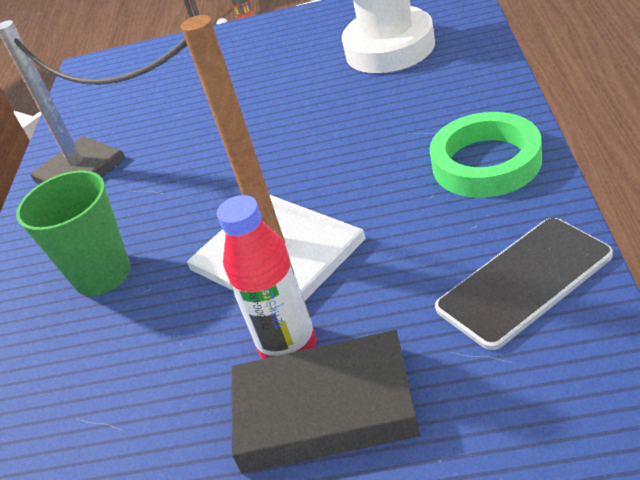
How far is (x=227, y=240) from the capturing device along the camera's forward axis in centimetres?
58.5

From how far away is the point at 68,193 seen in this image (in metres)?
0.774

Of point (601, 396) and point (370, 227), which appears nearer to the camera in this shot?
point (601, 396)

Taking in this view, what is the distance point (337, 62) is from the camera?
39.76 inches

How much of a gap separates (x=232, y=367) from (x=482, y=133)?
364 mm

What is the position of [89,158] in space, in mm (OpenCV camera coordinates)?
(-270, -96, 940)

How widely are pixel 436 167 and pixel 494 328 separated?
0.671 feet

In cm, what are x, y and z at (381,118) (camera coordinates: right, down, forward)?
(6.9, -13.6, 89.4)

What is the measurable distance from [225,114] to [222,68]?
39mm

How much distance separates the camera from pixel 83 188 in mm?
771

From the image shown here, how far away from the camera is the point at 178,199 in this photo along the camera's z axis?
0.864 metres

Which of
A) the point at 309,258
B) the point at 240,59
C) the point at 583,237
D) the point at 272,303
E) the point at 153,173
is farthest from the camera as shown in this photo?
the point at 240,59

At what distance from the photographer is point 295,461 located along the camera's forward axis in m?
0.583

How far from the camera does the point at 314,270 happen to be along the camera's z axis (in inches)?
28.00

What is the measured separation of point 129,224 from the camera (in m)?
0.850

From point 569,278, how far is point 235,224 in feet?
0.908

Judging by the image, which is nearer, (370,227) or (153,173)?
(370,227)
